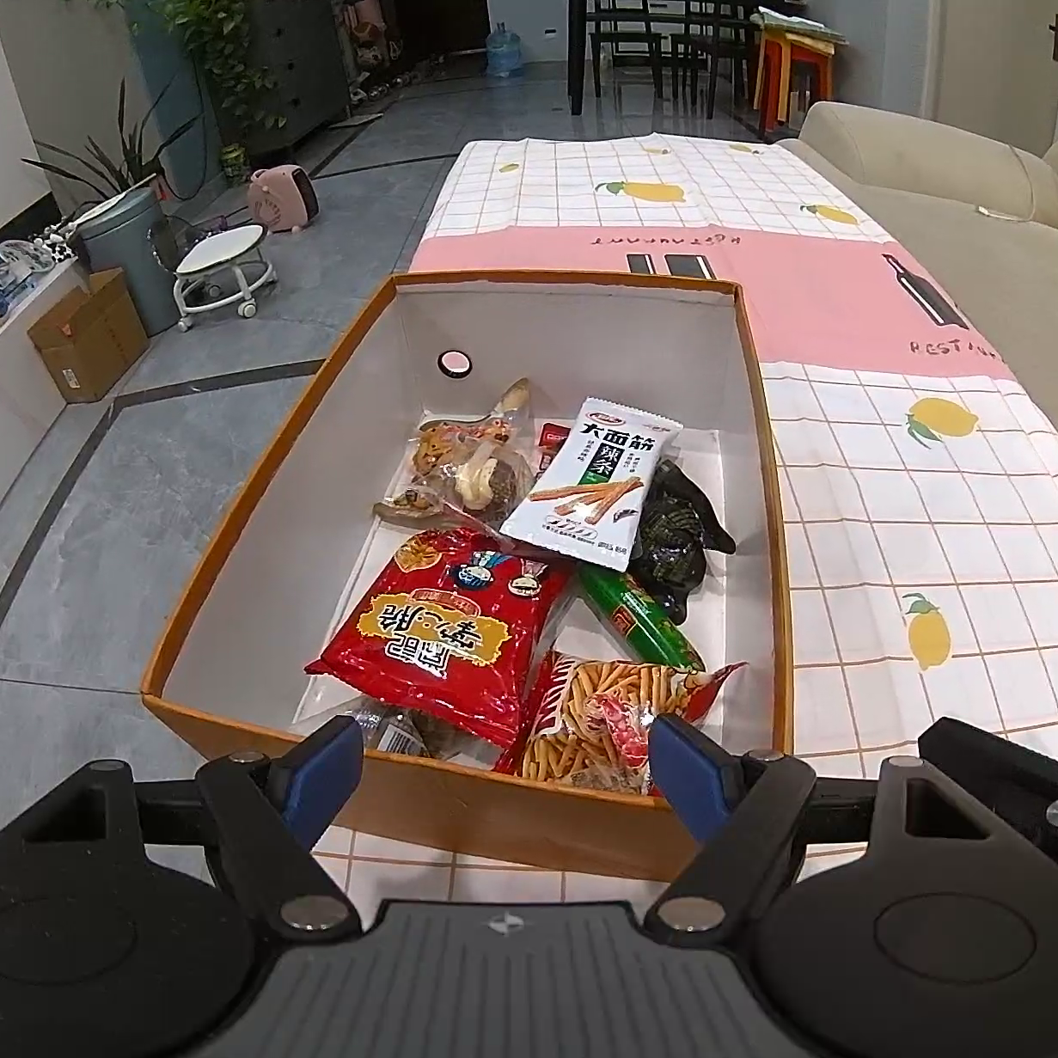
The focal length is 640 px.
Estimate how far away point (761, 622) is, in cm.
22.3
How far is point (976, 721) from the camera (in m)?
0.26
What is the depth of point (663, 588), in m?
0.31
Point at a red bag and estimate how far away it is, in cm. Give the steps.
Pixel: (442, 638)
Edges: (368, 591), (535, 655)
Apparent span = √((535 − 368)² + (655 − 591)²) = 179 px
Physical span ≈ 7.9 cm
Depth = focal length × physical span ÷ apparent span = 640 × 7.9 ÷ 179 = 28.2 cm
